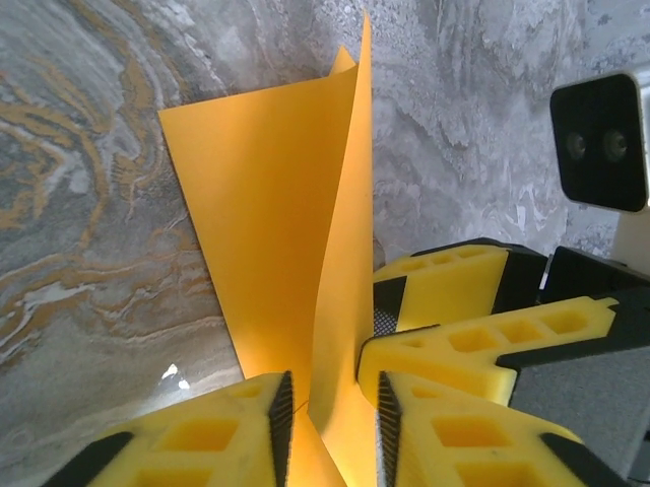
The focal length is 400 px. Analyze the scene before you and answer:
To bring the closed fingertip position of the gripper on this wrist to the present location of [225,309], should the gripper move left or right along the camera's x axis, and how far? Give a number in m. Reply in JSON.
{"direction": "left", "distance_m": 0.029}

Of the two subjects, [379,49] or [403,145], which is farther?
[403,145]

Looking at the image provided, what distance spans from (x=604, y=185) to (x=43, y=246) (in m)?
0.156

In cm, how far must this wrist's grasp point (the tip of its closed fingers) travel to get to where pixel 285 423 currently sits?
1.4

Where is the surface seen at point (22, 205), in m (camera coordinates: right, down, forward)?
(-0.054, -0.007, 0.070)

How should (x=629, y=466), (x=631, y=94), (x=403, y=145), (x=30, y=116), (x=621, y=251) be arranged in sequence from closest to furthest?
1. (x=30, y=116)
2. (x=629, y=466)
3. (x=631, y=94)
4. (x=621, y=251)
5. (x=403, y=145)

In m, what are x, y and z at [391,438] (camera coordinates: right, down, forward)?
(0.012, 0.039, 0.079)

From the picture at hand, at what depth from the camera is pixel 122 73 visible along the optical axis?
3.12 inches

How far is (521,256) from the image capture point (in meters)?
0.150

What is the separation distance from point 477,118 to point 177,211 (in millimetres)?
196

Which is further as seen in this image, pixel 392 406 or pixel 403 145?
pixel 403 145

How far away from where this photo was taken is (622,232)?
0.438ft

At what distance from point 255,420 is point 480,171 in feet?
0.731

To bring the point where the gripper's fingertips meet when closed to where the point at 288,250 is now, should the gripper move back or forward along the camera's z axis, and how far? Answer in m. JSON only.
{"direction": "forward", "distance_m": 0.025}

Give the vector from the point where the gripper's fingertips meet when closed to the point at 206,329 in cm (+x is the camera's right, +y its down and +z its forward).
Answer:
(-3.3, -1.3, 1.0)

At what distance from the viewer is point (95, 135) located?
77 mm

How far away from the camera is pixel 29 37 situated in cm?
6.7

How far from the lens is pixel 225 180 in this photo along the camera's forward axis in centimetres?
10.0

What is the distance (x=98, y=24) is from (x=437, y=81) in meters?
0.150

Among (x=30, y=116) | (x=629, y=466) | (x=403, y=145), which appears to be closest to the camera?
(x=30, y=116)

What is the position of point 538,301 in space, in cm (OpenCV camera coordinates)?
(8.3, 2.3, 15.8)

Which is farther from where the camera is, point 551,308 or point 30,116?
point 551,308

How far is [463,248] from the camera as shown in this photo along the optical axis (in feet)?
0.533

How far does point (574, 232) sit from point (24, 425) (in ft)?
2.075

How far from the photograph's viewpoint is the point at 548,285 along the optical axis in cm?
15.4

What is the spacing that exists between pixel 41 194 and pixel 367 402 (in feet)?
0.321

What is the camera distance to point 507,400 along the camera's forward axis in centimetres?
8.6
